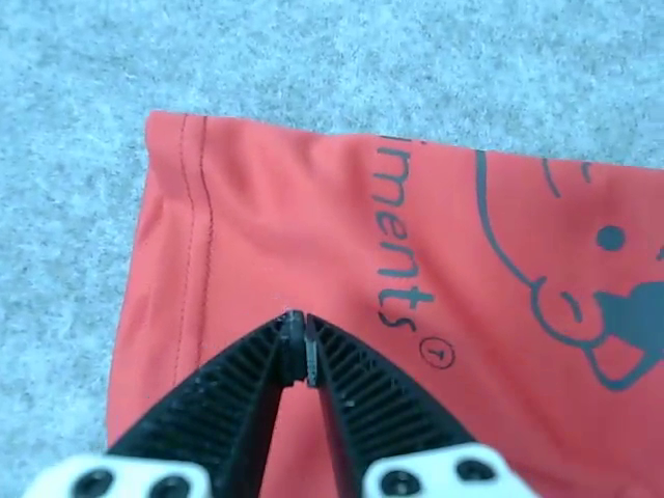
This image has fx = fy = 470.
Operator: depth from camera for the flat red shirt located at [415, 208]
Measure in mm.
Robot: Its depth is about 156 mm.
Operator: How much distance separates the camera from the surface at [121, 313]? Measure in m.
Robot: Roughly 0.157 m.
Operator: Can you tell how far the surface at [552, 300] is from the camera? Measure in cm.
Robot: About 15.4 cm from the camera.
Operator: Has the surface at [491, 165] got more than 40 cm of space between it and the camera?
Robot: Nope
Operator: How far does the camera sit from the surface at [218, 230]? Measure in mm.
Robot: The depth is 155 mm.
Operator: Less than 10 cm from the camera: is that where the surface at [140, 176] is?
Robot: Nope
